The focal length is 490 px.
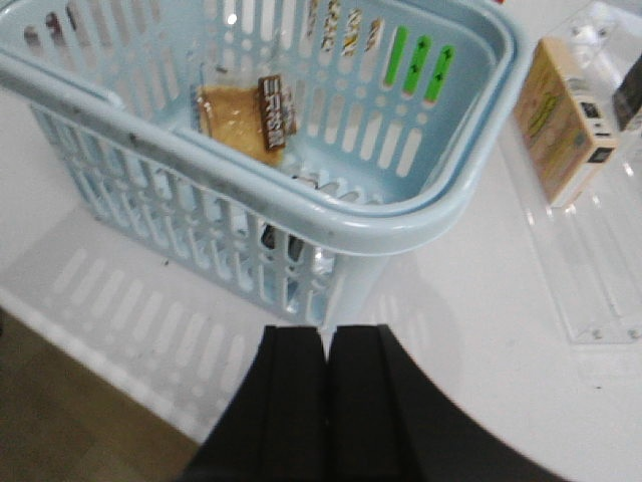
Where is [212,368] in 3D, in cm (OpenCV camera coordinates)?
(-7.8, 10.2, 36.4)

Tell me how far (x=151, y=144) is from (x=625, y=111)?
417 millimetres

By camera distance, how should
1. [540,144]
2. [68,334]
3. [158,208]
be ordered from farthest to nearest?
[540,144] → [68,334] → [158,208]

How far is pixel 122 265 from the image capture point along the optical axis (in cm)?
40.6

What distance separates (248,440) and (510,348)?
36.7 cm

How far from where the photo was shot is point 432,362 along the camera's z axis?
0.385 metres

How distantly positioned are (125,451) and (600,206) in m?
1.027

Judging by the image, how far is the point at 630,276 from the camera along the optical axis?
17.90 inches

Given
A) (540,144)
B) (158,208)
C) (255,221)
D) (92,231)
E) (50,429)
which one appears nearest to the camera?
(255,221)

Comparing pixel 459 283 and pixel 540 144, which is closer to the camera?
pixel 459 283

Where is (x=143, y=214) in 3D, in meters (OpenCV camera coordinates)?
(-0.126, -0.011, 0.358)

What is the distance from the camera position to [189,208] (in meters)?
0.319

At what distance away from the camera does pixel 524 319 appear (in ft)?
1.365

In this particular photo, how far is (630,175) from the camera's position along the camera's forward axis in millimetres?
533

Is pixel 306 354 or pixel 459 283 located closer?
pixel 306 354

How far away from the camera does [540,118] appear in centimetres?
50.3

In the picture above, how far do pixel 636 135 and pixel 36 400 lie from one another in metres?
1.220

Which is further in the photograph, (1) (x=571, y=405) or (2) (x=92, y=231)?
(2) (x=92, y=231)

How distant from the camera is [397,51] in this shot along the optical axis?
1.297 feet

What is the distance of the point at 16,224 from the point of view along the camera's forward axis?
1.376 feet

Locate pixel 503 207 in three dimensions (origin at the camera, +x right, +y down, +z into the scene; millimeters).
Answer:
(183, -22, 490)

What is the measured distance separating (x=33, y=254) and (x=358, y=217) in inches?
12.25

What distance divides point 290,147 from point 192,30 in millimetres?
137
